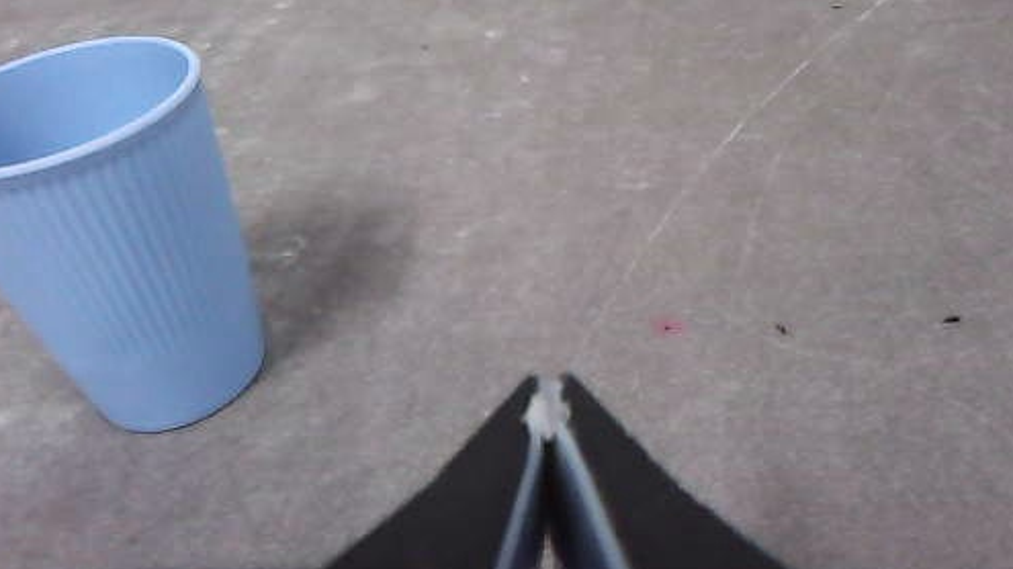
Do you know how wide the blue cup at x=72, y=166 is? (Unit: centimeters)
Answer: 7.4 centimeters.
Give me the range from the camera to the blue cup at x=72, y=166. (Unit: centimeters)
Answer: 23.3 centimeters.
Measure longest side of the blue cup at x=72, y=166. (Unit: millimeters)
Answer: 121 millimeters.
